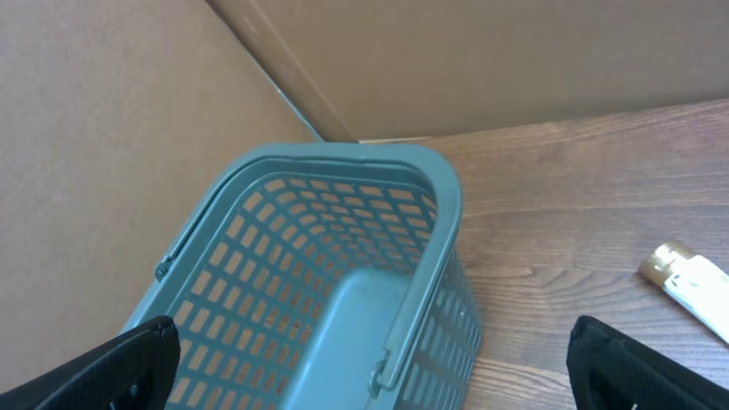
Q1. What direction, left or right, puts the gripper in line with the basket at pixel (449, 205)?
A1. Right.

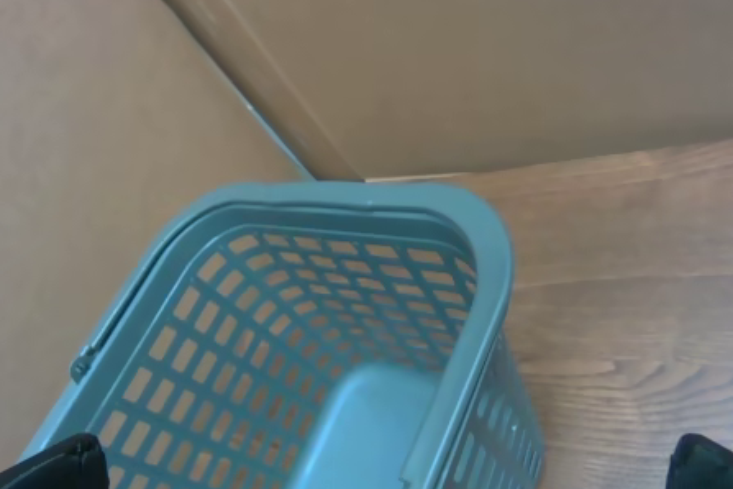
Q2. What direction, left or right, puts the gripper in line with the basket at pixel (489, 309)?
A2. Right.

